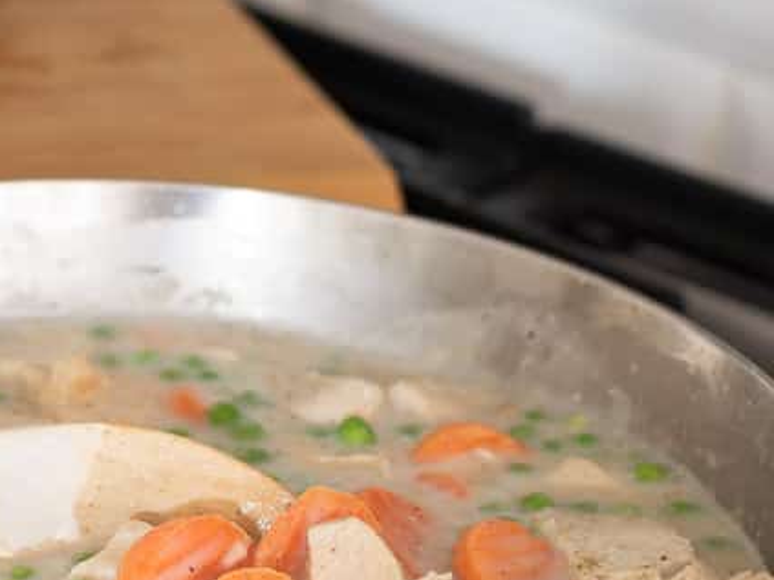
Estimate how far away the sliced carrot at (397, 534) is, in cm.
94.5
